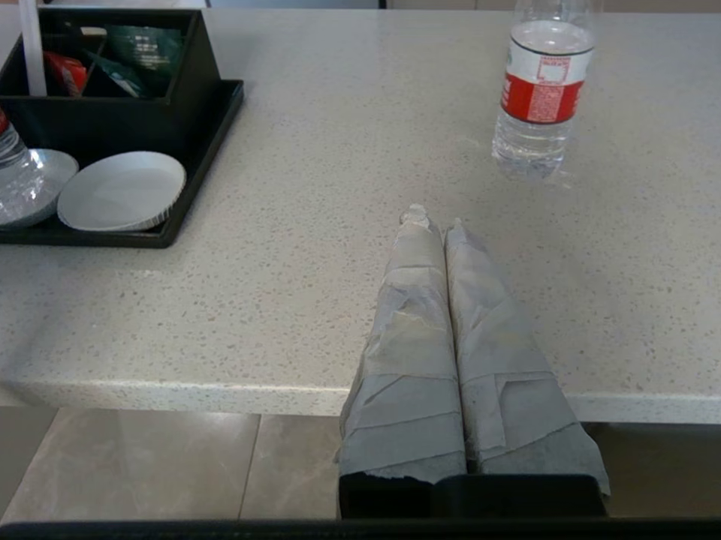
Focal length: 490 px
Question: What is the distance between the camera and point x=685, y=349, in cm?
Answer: 30.3 centimetres

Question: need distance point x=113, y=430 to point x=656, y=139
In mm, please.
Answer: 1137 millimetres

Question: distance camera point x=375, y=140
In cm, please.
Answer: 45.6 centimetres

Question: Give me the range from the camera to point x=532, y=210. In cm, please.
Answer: 38.8 centimetres

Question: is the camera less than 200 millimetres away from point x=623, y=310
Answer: no

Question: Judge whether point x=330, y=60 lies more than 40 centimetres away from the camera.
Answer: yes

